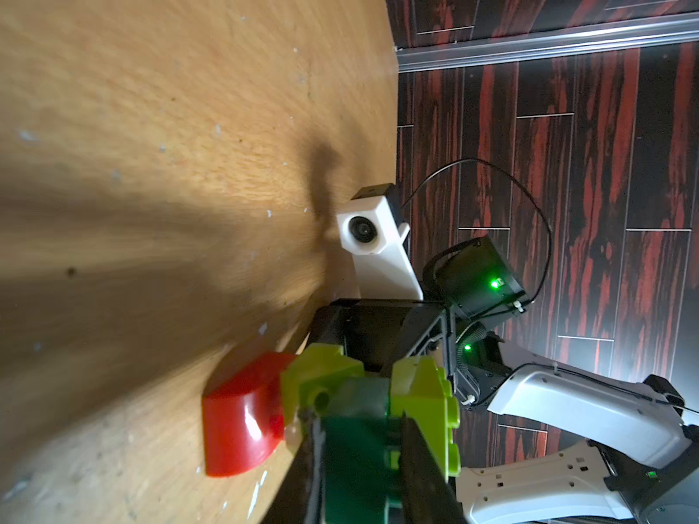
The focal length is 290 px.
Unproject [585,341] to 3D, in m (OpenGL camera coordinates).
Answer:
(0.526, -0.167, -0.638)

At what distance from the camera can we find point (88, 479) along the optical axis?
0.08 metres

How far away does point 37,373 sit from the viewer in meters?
0.07

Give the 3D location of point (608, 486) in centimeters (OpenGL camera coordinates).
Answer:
(30.2, -24.6, -33.0)

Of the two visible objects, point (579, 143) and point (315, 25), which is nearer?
point (315, 25)

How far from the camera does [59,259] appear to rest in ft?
0.23

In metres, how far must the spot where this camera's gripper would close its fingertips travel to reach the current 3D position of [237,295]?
0.08

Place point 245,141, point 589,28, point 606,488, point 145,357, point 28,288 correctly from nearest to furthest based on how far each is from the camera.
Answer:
1. point 28,288
2. point 145,357
3. point 245,141
4. point 606,488
5. point 589,28

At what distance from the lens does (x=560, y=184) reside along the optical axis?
0.63 m

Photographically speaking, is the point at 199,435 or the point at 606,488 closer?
the point at 199,435

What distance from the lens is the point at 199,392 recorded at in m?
0.12

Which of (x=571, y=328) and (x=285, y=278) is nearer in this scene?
(x=285, y=278)

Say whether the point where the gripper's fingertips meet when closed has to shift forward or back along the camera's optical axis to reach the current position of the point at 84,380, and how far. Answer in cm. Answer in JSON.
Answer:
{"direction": "back", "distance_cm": 1.7}

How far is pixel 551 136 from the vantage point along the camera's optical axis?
624 millimetres

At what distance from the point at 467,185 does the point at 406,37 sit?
323mm

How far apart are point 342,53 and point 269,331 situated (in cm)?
24.7

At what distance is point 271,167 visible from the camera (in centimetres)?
16.1

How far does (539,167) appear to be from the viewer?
2.081ft

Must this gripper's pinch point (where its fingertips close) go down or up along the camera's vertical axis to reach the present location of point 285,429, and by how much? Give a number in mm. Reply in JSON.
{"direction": "down", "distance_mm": 18}

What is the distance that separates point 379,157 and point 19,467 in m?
0.47

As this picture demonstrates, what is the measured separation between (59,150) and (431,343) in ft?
0.61

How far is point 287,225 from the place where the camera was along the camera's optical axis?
7.15 inches

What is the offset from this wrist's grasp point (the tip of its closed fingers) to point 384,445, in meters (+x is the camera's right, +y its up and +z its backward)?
(0.007, 0.001, 0.010)

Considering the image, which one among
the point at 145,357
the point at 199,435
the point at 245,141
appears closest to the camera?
the point at 145,357

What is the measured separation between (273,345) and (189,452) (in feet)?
0.21

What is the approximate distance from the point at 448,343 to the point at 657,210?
695mm

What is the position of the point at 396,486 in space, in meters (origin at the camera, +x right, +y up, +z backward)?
(0.014, -0.061, -0.084)
